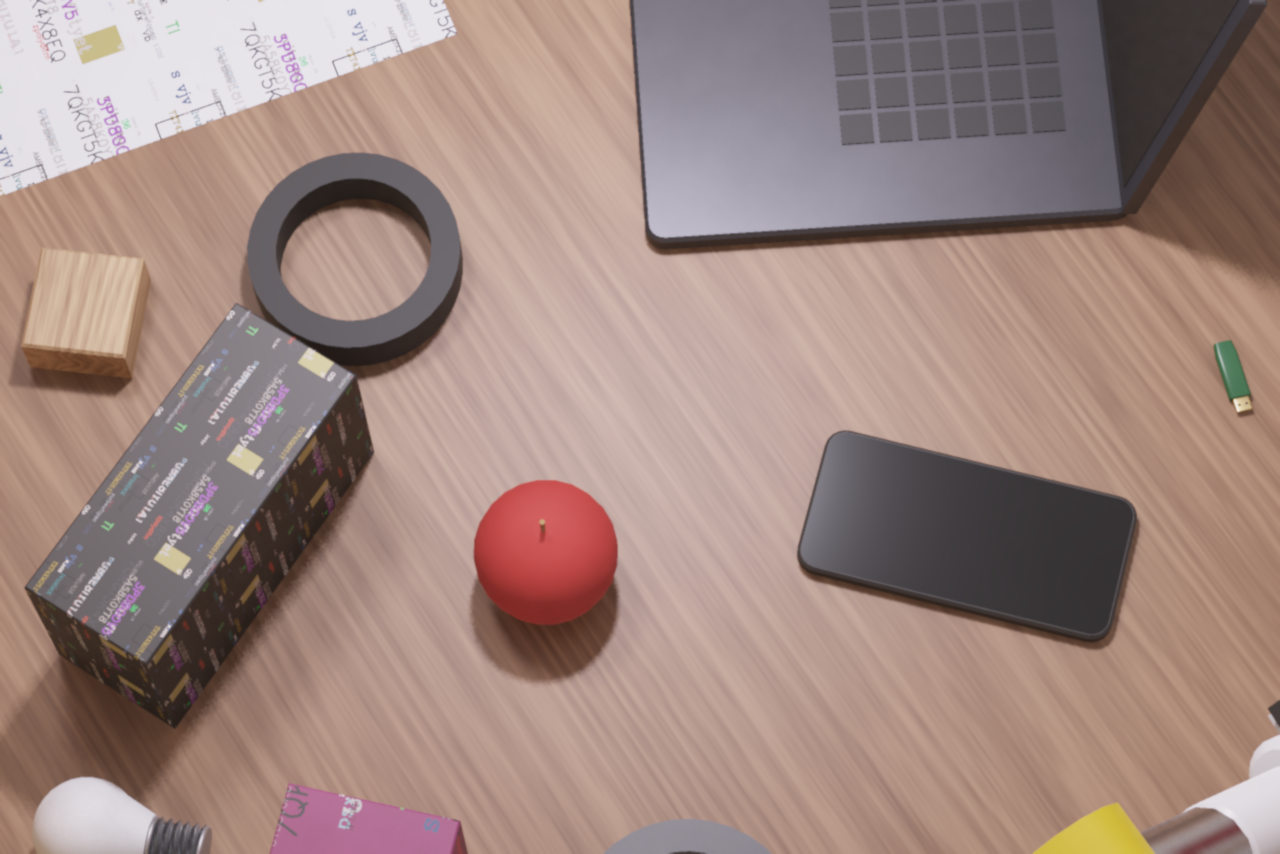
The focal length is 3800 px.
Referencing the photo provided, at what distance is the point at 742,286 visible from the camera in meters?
1.867

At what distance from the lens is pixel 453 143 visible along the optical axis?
6.226 ft

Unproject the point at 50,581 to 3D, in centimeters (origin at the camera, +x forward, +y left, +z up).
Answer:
(171.1, 26.6, -7.0)

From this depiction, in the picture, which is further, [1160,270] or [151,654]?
[1160,270]

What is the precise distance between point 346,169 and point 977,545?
36.1 centimetres

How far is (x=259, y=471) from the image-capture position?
172.9cm

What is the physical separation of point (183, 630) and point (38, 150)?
309 millimetres

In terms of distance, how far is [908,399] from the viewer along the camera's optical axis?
72.57 inches

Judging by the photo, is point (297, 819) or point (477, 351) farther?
point (477, 351)

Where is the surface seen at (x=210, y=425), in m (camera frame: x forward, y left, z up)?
(1.737, 0.197, 0.001)

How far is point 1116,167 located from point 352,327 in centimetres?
38.5

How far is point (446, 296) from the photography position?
6.048ft

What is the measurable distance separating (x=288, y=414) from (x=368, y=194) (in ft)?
0.598

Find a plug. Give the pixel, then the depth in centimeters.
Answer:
(1233,375), 183.8 centimeters

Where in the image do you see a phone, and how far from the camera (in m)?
(967, 536), 1.808 m

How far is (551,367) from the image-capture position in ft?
6.078

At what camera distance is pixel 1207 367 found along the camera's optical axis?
1847mm

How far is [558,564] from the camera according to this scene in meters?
1.753

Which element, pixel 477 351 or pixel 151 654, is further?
pixel 477 351
